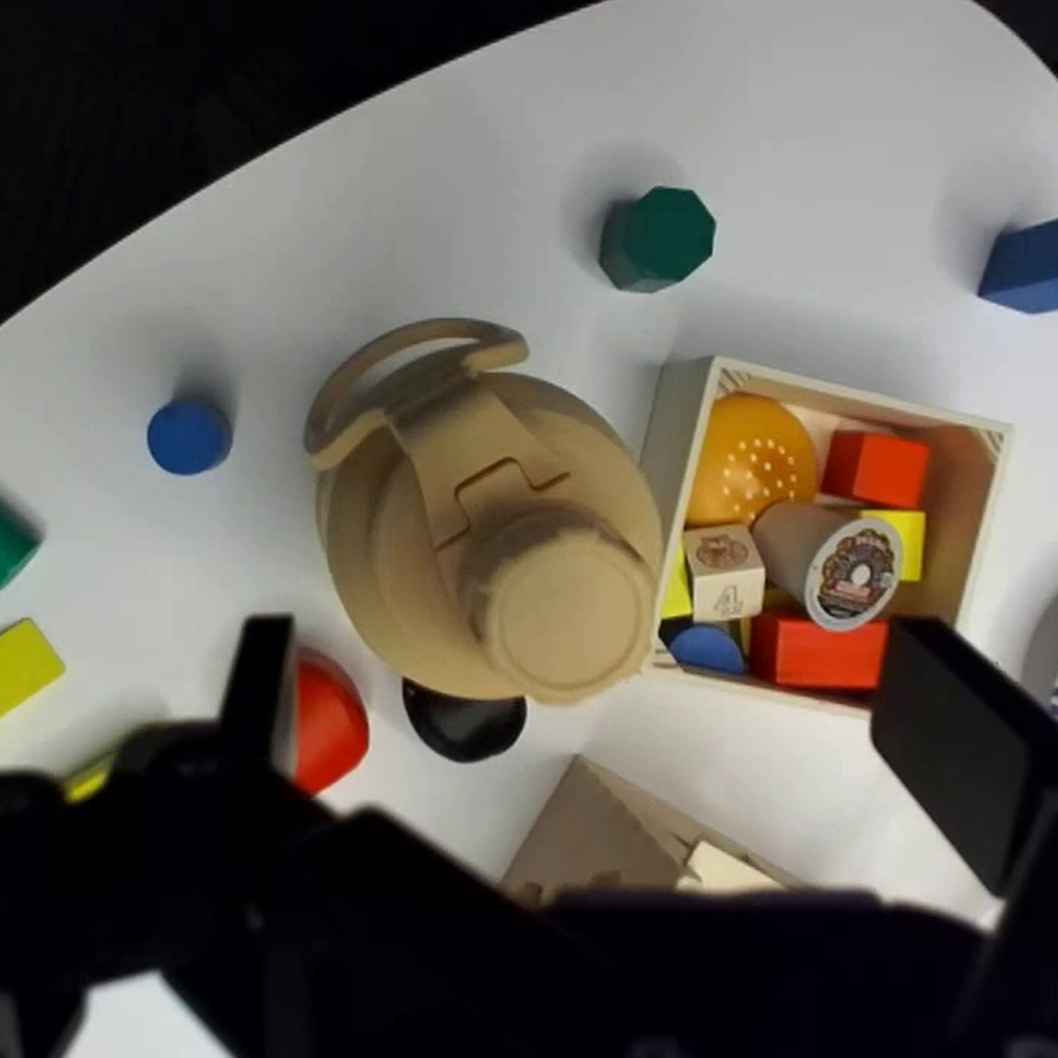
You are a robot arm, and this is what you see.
<question>Determine the physical width of the bottle.
Options: 4.2 cm | 8.4 cm | 2.1 cm</question>
<answer>8.4 cm</answer>
<question>Which sits further from the lens, the lid or the bottle?
Options: the bottle | the lid</question>
<answer>the bottle</answer>
<question>how far apart the lid at pixel (572, 607) and the bottle at pixel (372, 535)
Options: 28.7 cm | 16.8 cm | 9.9 cm | 5.8 cm</question>
<answer>5.8 cm</answer>
